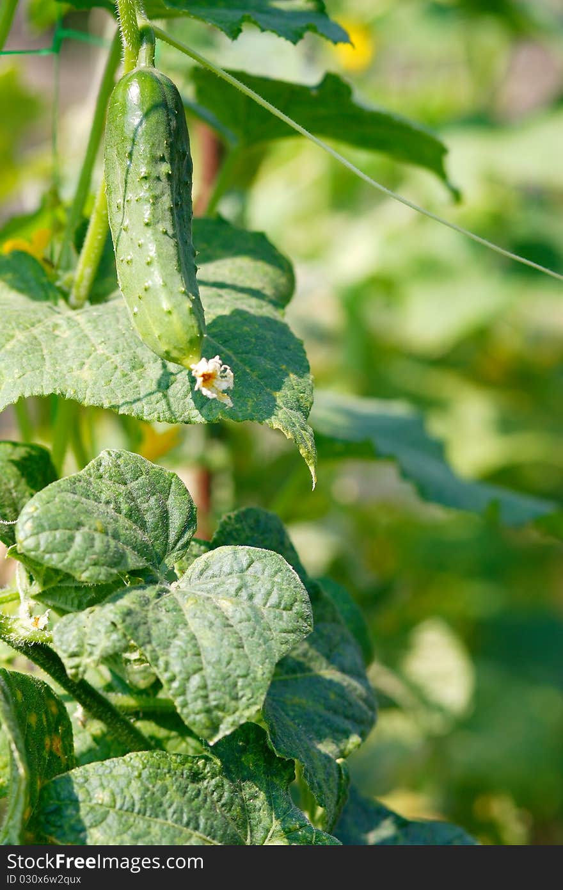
(1) Looking at this picture, how long is the green cucumber? No need to be exact.
Solution: Roughly 10 cm.
